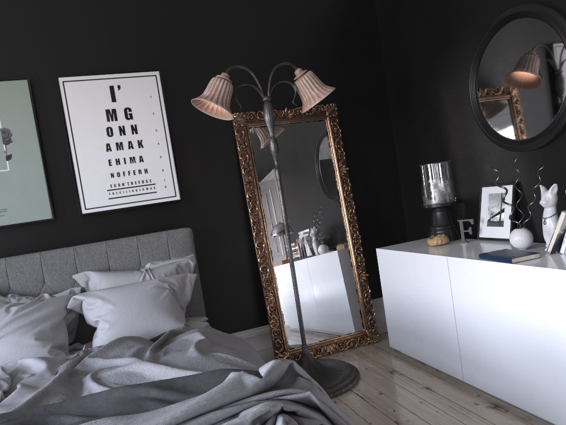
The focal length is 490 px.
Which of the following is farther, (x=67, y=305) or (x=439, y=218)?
(x=439, y=218)

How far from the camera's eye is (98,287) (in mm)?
3569

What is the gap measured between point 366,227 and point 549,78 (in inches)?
81.4

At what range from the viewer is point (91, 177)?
12.5ft

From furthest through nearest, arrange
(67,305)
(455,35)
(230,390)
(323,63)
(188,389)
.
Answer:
1. (323,63)
2. (455,35)
3. (67,305)
4. (188,389)
5. (230,390)

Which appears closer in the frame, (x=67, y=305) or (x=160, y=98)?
(x=67, y=305)

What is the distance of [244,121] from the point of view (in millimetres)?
4177

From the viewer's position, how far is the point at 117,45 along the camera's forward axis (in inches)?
154

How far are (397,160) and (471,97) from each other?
1.22m

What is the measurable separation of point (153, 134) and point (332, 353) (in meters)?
2.40

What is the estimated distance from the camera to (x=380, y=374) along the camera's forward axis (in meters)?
3.69

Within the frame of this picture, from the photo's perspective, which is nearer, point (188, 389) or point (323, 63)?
point (188, 389)

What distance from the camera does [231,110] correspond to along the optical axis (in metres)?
4.22

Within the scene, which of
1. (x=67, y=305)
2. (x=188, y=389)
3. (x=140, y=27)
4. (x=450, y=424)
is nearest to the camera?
(x=188, y=389)

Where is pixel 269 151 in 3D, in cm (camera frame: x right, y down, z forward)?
(-12, -62, 427)

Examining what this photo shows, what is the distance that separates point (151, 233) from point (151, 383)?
6.43 ft

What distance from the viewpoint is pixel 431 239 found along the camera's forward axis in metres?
3.69

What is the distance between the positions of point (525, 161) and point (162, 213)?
2.75 m

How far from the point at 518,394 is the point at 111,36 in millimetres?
3817

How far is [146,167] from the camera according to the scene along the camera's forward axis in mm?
3943

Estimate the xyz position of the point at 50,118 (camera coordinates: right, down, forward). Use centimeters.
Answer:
(-178, -80, 376)

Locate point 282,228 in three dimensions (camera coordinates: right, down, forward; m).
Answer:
(-0.01, 0.05, 4.25)

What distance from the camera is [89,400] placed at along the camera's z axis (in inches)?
79.8
